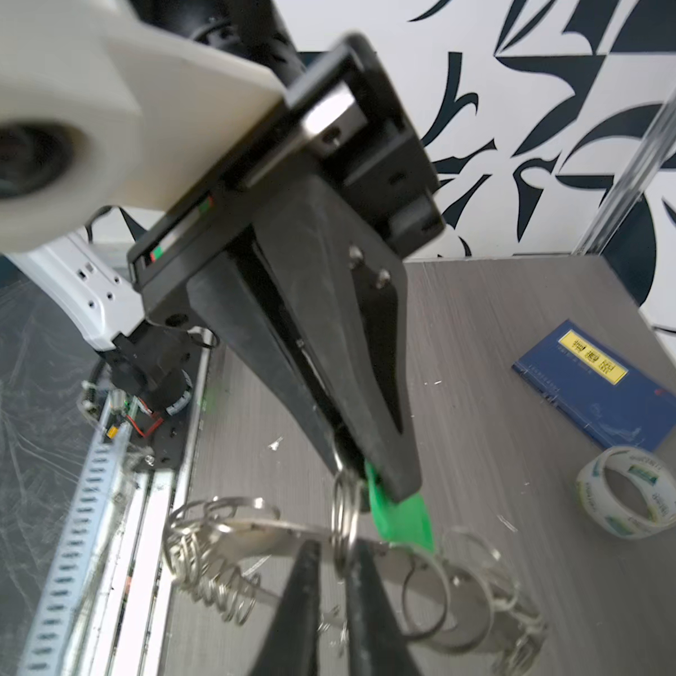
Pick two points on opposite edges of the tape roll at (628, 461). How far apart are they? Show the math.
True span: about 10.2 cm
Opposite edges: (597, 521), (666, 467)
Apparent span = sqrt((666 - 597)^2 + (521 - 467)^2) = 88 px
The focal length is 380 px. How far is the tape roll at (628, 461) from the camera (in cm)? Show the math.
Distance from the camera = focal length * true span / apparent span = 380 * 10.2 / 88 = 44.0 cm
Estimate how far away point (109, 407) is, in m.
0.50
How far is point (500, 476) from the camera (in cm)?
47.2
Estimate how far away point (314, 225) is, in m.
0.10
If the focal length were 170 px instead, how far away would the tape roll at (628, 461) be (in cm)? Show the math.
Distance from the camera = focal length * true span / apparent span = 170 * 10.2 / 88 = 19.7 cm
